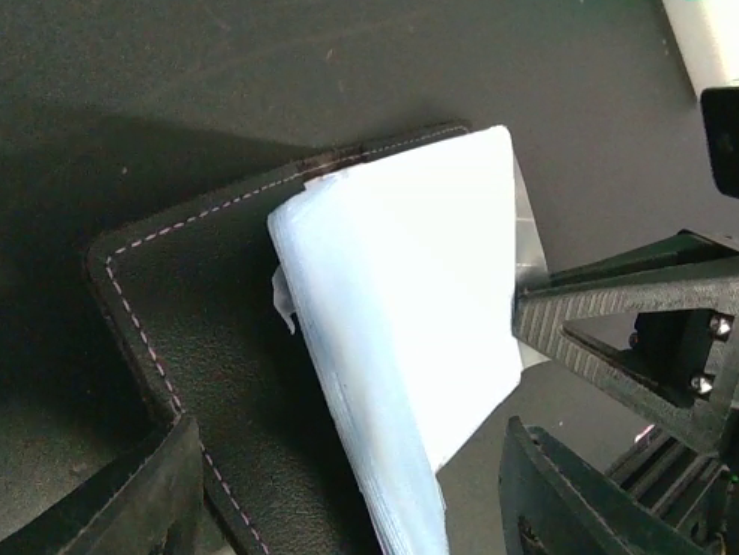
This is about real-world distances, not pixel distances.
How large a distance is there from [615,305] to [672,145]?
236mm

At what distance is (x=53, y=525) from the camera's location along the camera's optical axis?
60mm

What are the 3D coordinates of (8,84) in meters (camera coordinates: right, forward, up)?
(-0.067, 0.105, 0.036)

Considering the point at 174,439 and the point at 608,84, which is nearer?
the point at 174,439

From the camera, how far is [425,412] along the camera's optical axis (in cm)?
17.3

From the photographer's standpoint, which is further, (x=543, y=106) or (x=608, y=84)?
(x=608, y=84)

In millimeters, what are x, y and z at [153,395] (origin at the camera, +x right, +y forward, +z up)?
(-43, 115, -23)

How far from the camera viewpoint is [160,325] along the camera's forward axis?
11.6cm

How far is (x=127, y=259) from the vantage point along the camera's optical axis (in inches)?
4.43

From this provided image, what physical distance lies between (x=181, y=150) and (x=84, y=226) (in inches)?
1.11

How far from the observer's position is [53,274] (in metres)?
0.111

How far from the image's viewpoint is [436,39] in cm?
19.8

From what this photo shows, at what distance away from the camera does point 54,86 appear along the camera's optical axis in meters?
0.110

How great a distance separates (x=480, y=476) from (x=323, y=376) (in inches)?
4.19

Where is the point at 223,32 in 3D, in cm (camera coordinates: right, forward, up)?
(-3.5, 13.8, 5.9)

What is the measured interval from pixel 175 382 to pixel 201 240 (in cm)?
3.0

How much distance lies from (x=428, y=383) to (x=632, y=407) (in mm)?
81

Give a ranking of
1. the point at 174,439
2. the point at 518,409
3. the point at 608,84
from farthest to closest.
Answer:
the point at 608,84
the point at 518,409
the point at 174,439

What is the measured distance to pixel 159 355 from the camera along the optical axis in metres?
0.116

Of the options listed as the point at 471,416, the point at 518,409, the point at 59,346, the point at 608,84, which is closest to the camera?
the point at 59,346

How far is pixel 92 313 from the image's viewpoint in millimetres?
116

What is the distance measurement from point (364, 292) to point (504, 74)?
0.423ft

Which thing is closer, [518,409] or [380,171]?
[380,171]
